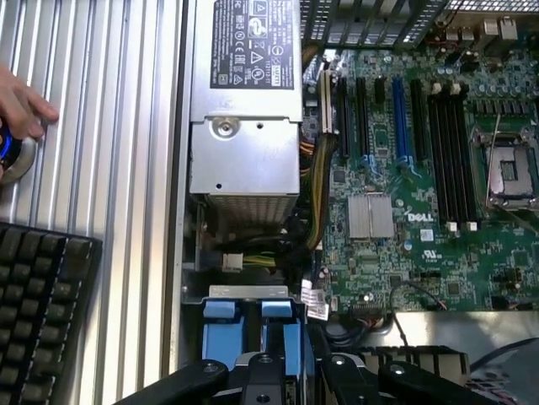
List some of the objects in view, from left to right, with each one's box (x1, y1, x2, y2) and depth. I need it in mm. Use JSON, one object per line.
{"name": "black keyboard", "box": [0, 223, 102, 405], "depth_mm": 303}
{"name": "silver power supply", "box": [190, 0, 302, 226], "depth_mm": 193}
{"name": "green computer motherboard", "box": [319, 51, 539, 311], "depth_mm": 326}
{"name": "silver heat sink", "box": [348, 193, 394, 239], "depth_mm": 324}

